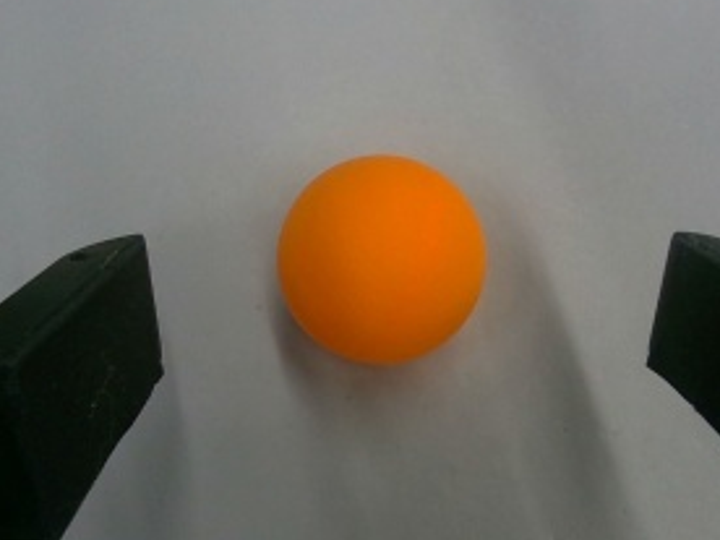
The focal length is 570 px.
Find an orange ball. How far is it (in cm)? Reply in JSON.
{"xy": [382, 259], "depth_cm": 9.8}
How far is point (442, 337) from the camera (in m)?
0.107
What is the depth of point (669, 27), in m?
0.143
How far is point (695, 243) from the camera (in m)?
0.085
